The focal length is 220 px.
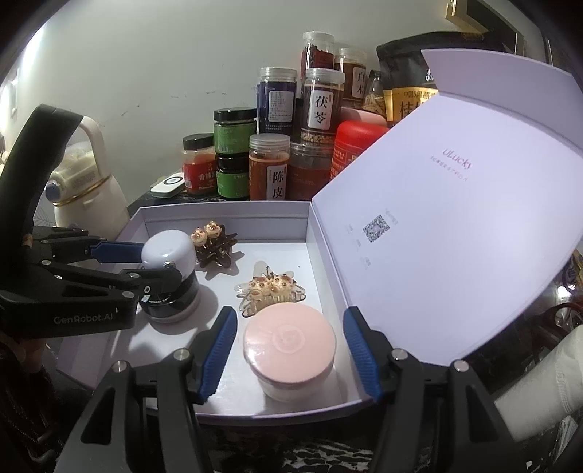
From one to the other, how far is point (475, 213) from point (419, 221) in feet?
0.137

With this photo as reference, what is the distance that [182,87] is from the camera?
0.379 metres

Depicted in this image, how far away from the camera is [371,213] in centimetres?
17.4

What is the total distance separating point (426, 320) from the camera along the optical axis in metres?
0.101

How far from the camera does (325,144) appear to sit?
11.89 inches

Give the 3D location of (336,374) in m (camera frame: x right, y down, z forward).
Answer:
(0.038, 0.101, 0.160)

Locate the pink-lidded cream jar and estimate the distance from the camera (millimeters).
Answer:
(290, 344), 110 millimeters

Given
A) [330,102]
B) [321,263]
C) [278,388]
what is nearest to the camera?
[278,388]

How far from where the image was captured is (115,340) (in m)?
0.159

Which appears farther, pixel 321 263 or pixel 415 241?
pixel 321 263

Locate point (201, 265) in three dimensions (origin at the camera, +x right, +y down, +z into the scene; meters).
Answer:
(-0.098, 0.016, 0.237)

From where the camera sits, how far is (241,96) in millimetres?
386

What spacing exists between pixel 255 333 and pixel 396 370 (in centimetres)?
7.4

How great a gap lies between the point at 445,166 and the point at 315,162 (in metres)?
0.209

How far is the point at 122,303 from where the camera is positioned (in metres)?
0.086

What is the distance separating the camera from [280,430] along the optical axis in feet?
0.415

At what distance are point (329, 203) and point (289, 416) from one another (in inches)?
7.81
